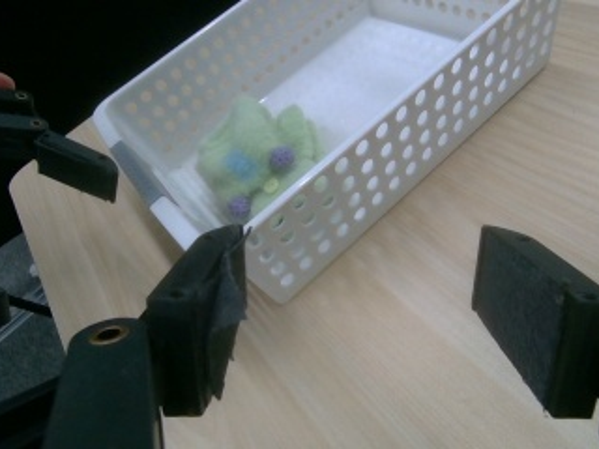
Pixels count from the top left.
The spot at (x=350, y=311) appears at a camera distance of 24.1cm.
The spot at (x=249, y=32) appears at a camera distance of 35.5cm.
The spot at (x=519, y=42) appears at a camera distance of 24.7cm.
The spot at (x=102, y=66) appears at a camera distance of 106.5cm.
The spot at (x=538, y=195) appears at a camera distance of 23.8cm.
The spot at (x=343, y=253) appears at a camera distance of 26.5cm.
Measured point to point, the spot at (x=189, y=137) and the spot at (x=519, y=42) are 27.0cm apart.
